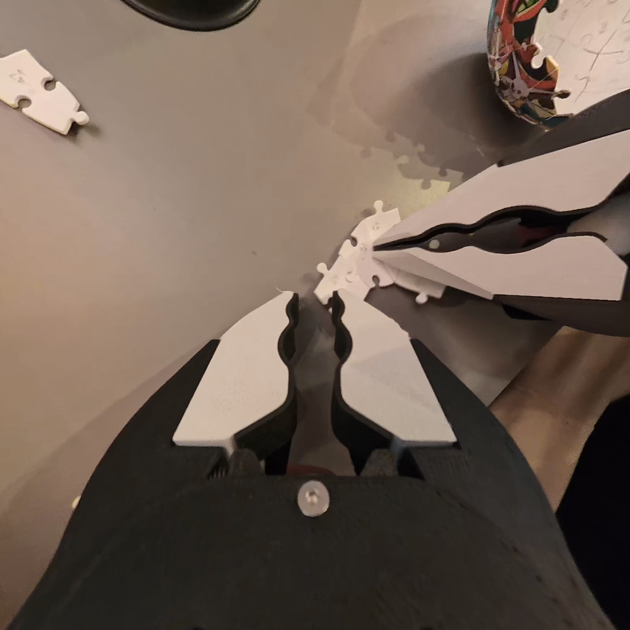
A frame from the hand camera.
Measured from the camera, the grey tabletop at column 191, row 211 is 13.4 cm away.
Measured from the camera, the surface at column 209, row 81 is 13.8 cm away.
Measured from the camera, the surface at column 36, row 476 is 11.4 cm away.
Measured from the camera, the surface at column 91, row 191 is 12.3 cm away.
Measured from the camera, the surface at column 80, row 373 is 12.0 cm away.
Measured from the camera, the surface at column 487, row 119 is 18.4 cm away.
